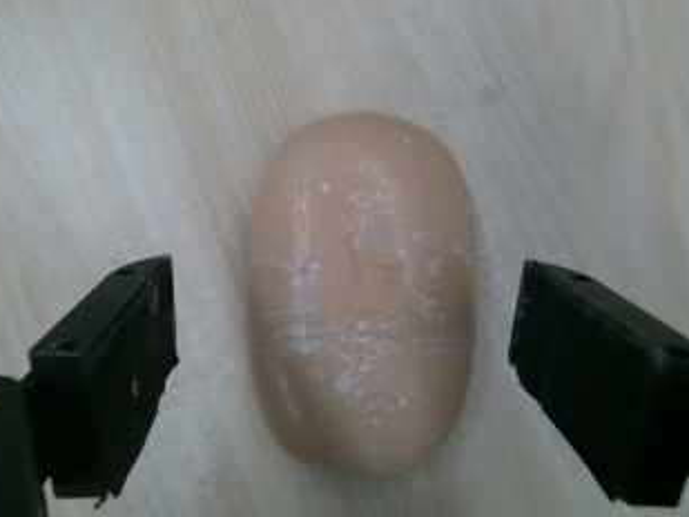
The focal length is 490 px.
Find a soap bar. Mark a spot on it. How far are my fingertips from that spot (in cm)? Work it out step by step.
Where the fingertips would meet: at (334, 277), depth ≈ 11.2 cm
Soap bar: at (360, 244), depth ≈ 11.6 cm
Ahead = object depth - fingertip depth = 11.6 - 11.2 = 0.4 cm
Right of the fingertips ≈ 0.7 cm
Down from the fingertips ≈ -0.8 cm
Straight-line distance = √(ahead² + right² + down²) = √(0.4² + 0.7² + (-0.8)²) = 1.1 cm
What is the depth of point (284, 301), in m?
0.12
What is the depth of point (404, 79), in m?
0.14
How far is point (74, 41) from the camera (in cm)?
14.4
